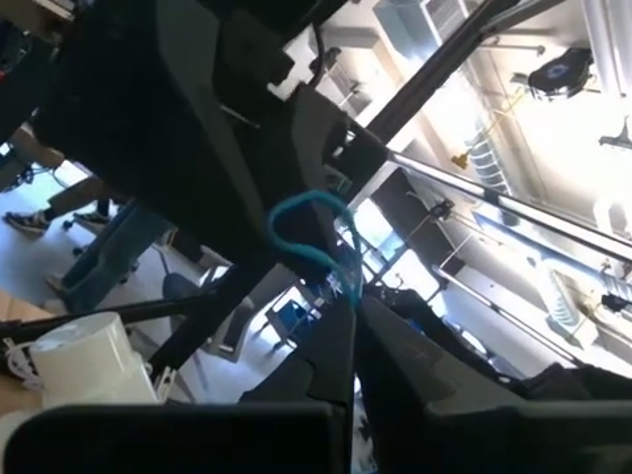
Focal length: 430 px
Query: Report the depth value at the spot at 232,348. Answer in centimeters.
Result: 234.2 cm
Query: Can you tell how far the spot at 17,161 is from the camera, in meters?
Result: 1.490 m
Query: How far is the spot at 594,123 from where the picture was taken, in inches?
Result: 103.0 in
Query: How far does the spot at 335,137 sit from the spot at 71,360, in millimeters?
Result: 397 mm
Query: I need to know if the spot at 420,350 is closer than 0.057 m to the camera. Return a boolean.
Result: false
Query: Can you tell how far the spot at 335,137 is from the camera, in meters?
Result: 0.172 m
